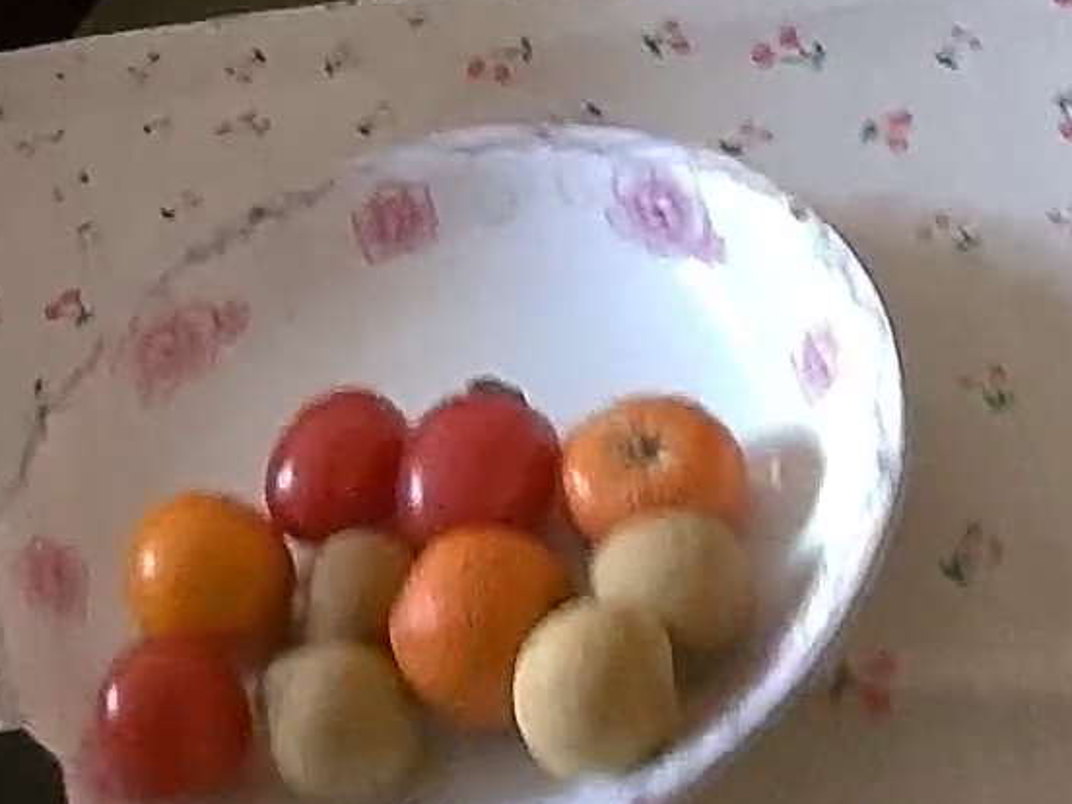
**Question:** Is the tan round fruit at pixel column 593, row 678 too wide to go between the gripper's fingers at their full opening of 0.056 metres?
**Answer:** no

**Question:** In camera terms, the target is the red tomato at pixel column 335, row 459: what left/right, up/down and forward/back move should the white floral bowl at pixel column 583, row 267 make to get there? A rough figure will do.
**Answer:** left by 0.05 metres / down by 0.04 metres / back by 0.04 metres

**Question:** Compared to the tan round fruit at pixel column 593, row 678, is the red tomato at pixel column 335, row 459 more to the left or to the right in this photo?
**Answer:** left

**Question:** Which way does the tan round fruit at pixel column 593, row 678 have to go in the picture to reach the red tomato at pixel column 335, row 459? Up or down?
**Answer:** up

